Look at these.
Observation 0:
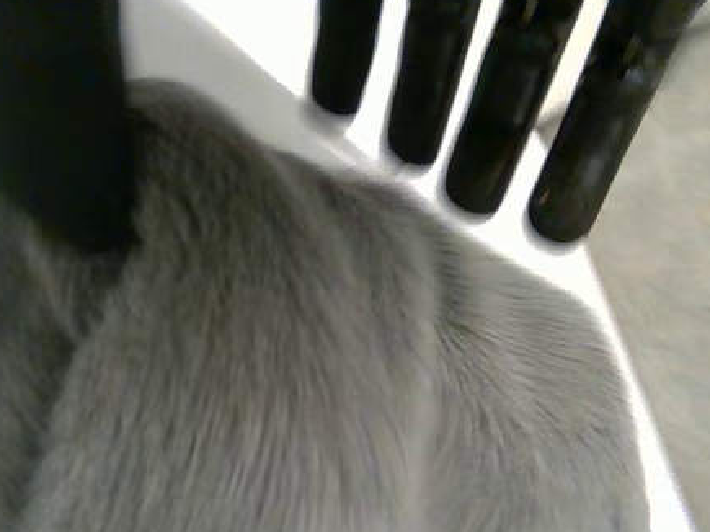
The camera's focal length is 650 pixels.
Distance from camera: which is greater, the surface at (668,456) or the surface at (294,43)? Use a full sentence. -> Of the surface at (668,456) and the surface at (294,43), the more remote from the camera is the surface at (668,456).
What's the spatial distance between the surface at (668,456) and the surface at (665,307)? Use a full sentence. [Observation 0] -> The distance from the surface at (668,456) to the surface at (665,307) is 6.3 inches.
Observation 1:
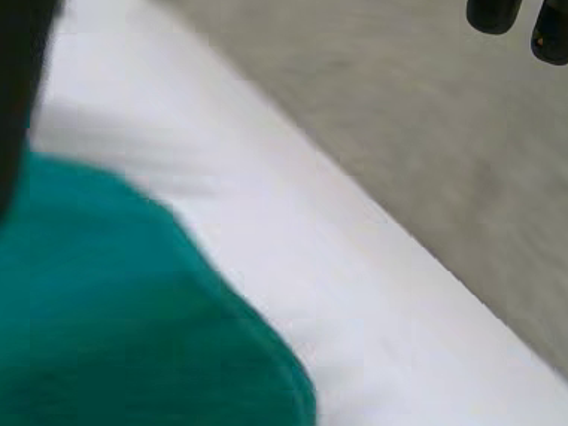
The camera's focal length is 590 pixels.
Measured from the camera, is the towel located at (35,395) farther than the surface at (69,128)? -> nope
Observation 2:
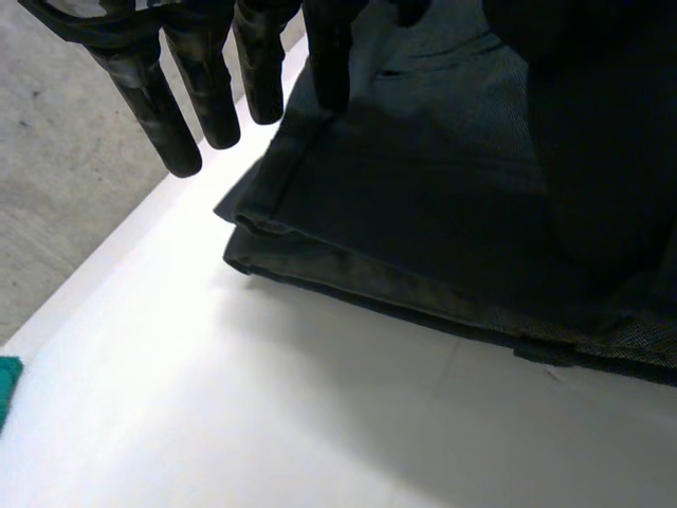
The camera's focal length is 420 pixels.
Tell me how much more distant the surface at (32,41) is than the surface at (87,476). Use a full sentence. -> The distance from the camera to the surface at (32,41) exceeds that to the surface at (87,476) by 11.9 inches.
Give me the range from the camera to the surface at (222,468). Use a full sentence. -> From the viewpoint of this photo, the surface at (222,468) is 5.8 inches away.
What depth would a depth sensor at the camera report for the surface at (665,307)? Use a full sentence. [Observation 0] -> The distance between the lens and the surface at (665,307) is 27.7 inches.
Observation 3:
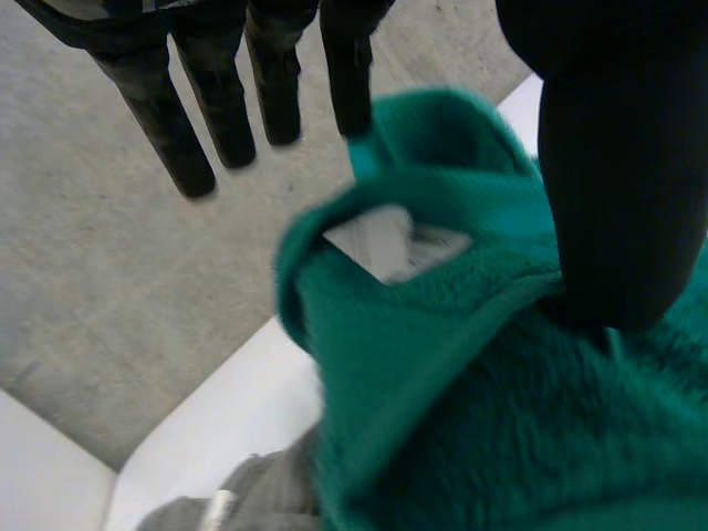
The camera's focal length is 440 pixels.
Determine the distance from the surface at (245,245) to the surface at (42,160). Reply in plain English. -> Straight-line distance, the surface at (245,245) to the surface at (42,160): 8.4 inches.
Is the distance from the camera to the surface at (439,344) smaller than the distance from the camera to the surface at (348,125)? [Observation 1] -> yep
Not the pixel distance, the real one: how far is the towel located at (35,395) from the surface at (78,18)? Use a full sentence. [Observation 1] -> A string stretched from the towel located at (35,395) to the surface at (78,18) would measure 15.5 inches.
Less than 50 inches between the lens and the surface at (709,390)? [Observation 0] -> yep
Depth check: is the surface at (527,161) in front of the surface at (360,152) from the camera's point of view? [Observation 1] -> yep
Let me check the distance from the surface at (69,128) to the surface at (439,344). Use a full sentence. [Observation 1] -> The distance separating the surface at (69,128) and the surface at (439,344) is roughly 12.6 inches.
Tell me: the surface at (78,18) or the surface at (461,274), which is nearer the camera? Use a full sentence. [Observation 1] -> Looking at the surface at (78,18) and the surface at (461,274), the camera sits closer to the surface at (78,18).
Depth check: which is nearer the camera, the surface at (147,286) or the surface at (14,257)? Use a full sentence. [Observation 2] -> Out of the surface at (147,286) and the surface at (14,257), closest to the camera is the surface at (147,286).
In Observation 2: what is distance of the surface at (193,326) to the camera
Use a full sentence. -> The camera depth at the surface at (193,326) is 8.6 inches.
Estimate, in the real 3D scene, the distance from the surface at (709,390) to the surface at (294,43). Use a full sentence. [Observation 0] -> The direct distance between the surface at (709,390) and the surface at (294,43) works out to 21.1 inches.
